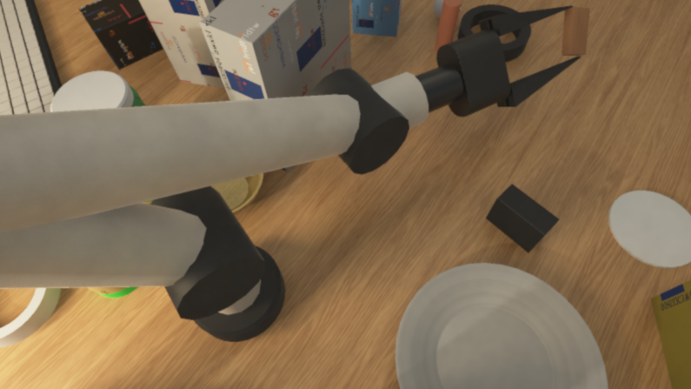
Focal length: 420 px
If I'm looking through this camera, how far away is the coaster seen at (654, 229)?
The depth is 476 mm.

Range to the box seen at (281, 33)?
That's 388 mm.

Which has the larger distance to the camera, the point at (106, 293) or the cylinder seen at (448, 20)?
Looks like the cylinder seen at (448, 20).

